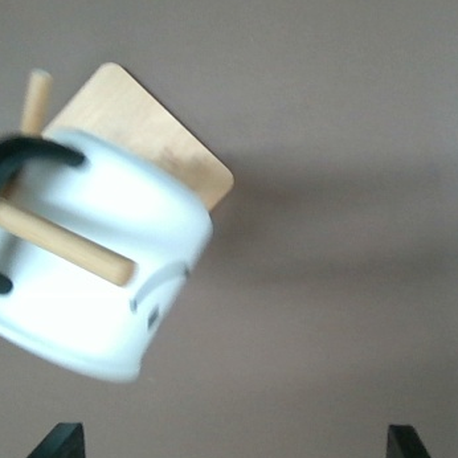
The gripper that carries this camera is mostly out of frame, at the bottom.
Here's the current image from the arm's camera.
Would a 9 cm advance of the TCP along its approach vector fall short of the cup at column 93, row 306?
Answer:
No
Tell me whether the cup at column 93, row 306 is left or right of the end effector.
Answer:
left
